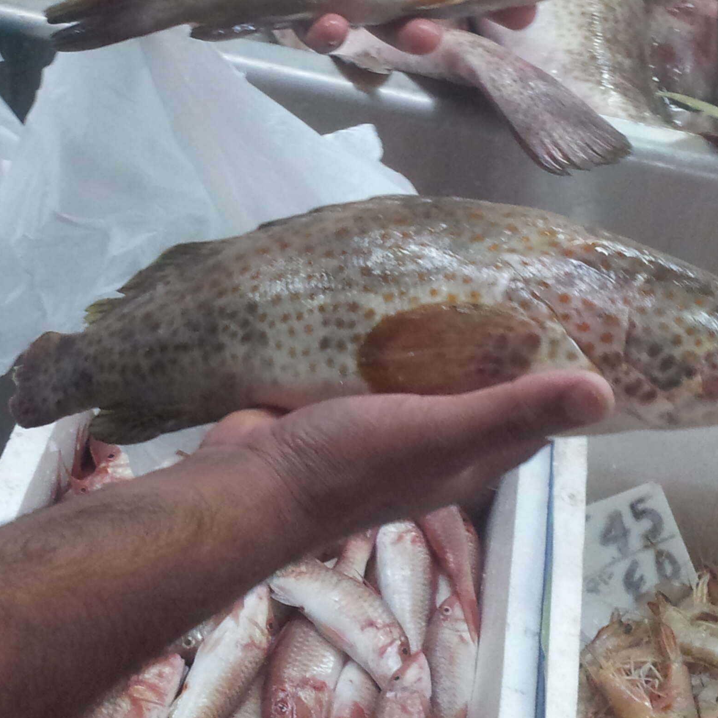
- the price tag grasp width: 3 in
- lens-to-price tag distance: 35 in
